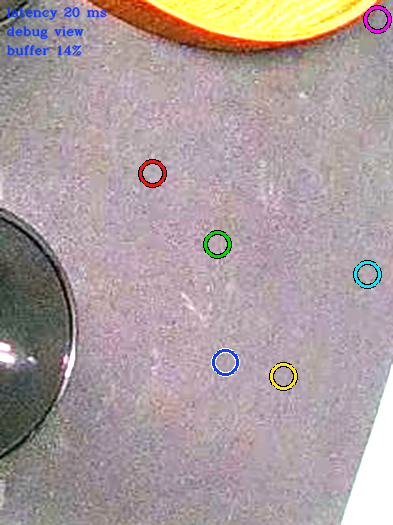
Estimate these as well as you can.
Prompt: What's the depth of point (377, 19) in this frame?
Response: around 0.393 m

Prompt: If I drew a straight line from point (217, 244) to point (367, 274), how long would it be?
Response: around 0.114 m

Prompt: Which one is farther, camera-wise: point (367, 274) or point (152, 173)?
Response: point (367, 274)

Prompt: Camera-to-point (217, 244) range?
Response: around 0.311 m

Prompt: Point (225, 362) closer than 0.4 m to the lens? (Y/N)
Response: Y

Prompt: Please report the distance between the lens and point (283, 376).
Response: around 0.342 m

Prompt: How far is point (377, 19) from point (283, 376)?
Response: around 0.194 m

